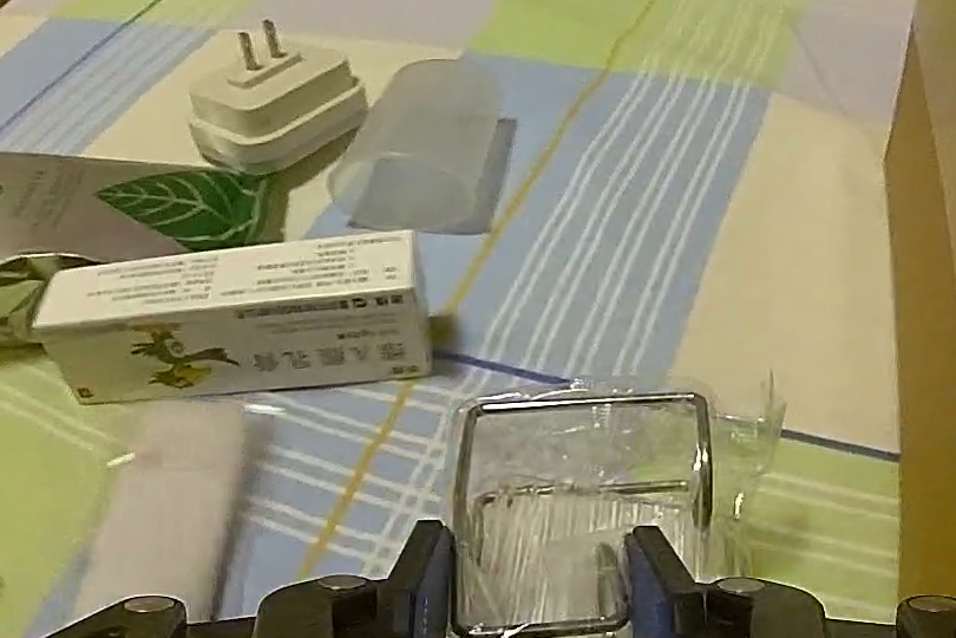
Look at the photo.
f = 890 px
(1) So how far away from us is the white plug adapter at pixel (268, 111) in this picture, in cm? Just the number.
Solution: 32.5
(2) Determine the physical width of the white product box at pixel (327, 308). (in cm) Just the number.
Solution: 4.4
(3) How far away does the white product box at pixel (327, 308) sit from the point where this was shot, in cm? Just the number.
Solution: 25.3
